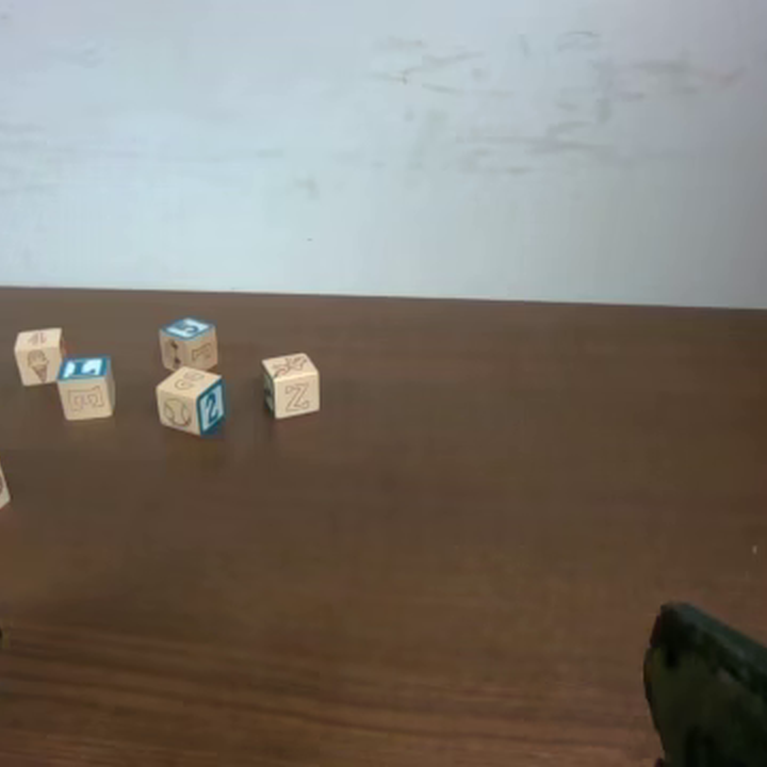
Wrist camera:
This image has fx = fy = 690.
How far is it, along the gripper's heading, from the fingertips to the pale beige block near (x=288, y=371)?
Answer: 336 millimeters
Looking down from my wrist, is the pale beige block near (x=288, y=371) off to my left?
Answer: Yes
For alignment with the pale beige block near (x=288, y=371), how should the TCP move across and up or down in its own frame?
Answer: Left 18 millimeters and down 108 millimeters
